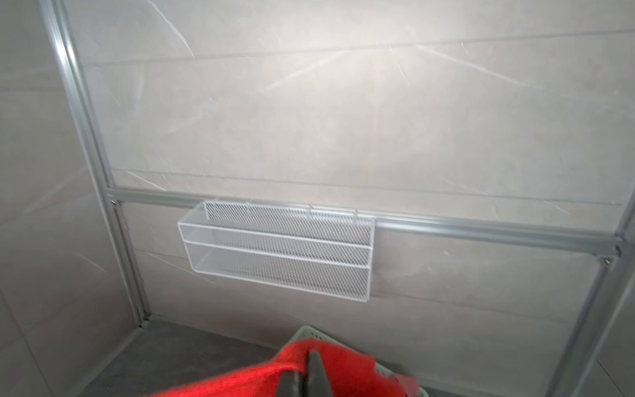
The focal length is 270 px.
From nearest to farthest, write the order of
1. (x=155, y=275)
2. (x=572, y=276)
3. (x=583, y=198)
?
(x=583, y=198)
(x=572, y=276)
(x=155, y=275)

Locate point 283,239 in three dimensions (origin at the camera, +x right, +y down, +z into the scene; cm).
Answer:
(-7.9, 8.9, 61.5)

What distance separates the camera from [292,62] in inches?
21.50

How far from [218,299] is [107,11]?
742 mm

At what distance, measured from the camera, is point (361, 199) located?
24.14 inches

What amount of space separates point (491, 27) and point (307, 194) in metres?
0.432

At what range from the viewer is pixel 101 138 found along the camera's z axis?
73.0 cm

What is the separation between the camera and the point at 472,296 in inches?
24.68

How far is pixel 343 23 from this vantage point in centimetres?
50.4

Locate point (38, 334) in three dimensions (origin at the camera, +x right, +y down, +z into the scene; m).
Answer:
(-0.700, 0.319, 0.645)

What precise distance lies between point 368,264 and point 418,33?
0.391 m

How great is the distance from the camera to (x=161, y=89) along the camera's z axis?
63.3cm

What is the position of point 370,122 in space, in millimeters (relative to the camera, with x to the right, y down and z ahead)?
(103, -140, 552)

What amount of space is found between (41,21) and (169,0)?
0.334 meters

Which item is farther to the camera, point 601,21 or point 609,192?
point 609,192

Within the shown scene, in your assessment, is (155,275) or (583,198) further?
(155,275)

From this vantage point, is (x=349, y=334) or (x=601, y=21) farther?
(x=349, y=334)

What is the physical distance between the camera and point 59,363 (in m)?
0.694

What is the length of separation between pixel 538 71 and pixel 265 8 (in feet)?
1.591

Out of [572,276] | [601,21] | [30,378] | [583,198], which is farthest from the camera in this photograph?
[30,378]

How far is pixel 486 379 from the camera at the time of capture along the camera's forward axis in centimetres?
68.8

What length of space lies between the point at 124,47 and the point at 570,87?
34.67 inches

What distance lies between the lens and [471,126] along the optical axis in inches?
20.31
